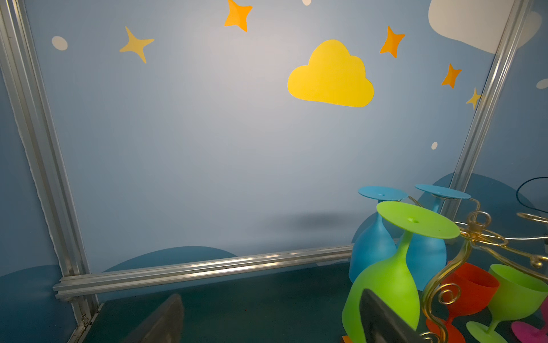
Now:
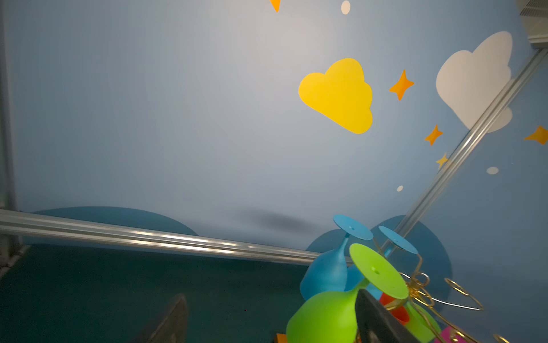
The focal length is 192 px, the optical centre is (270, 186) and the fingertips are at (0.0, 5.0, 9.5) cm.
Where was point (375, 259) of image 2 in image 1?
[410, 210]
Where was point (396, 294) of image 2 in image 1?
[444, 235]
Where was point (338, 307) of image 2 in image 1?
[387, 275]
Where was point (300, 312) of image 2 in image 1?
[350, 295]
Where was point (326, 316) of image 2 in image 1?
[377, 289]
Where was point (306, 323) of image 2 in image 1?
[358, 302]
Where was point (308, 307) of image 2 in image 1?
[357, 286]
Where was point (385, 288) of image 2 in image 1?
[430, 233]
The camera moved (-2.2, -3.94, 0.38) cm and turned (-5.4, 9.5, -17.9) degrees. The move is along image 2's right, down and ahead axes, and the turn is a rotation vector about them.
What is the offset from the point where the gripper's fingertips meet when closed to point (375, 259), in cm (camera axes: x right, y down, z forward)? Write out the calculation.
Same point in image 1: (410, 210)
Lens distortion: small, but non-square pixels can throw off triangulation
Depth by eye ≈ 23.9 cm
Right of the camera ≈ 13.0 cm
Down from the camera ≈ 8.5 cm
Offset = (right, down, depth) − fingertips = (13.0, 8.5, 23.9) − (0.0, 5.0, 9.5) = (13.0, 3.5, 14.4) cm
Is that point where the fingertips would close? no
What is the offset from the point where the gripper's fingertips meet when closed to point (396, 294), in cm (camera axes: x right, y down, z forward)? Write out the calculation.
Same point in image 1: (444, 235)
Lens distortion: small, but non-square pixels can throw off triangulation
Depth by eye ≈ 20.2 cm
Right of the camera ≈ 13.3 cm
Down from the camera ≈ 10.6 cm
Offset = (right, down, depth) − fingertips = (13.3, 10.6, 20.2) − (0.0, 5.0, 9.5) = (13.3, 5.6, 10.7) cm
Is that point where the fingertips would close? no
